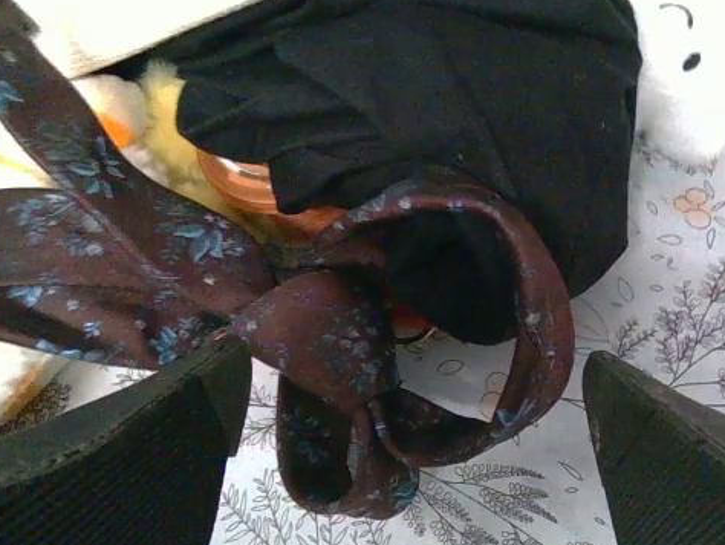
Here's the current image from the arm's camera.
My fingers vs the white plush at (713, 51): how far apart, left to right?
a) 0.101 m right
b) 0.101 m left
a

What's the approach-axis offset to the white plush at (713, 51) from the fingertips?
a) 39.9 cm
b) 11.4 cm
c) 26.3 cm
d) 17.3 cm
b

